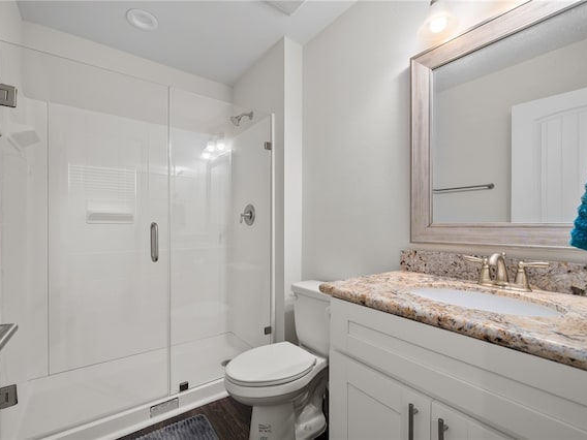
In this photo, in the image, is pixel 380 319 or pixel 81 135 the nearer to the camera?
pixel 380 319

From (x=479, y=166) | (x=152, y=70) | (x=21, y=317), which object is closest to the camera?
(x=479, y=166)

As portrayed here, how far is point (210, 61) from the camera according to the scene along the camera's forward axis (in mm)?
2260

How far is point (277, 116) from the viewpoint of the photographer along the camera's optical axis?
204 cm

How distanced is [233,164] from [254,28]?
0.94 m

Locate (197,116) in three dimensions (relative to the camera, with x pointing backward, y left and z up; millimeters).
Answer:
(-2003, 702, 760)

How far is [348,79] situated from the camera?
171 centimetres

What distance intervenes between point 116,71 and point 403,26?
1.88 m

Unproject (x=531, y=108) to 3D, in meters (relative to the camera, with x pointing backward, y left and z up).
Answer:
(-1.07, -0.89, 0.42)

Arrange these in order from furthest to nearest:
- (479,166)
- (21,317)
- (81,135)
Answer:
(81,135) > (21,317) > (479,166)

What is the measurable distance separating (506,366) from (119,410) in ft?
6.10

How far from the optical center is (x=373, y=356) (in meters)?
0.91

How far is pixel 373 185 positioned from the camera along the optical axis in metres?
1.58

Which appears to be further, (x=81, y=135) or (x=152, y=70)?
(x=152, y=70)

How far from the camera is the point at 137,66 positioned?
220 cm

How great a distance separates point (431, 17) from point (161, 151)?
1.78 m

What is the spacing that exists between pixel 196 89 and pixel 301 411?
257cm

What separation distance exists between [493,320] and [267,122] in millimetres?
1825

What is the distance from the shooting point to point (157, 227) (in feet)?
6.48

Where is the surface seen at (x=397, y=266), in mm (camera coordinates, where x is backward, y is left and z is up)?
(-1453, -532, -242)

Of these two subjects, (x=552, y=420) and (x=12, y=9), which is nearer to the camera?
(x=552, y=420)

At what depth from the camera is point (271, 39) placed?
2.00 meters

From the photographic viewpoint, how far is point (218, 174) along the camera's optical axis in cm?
213
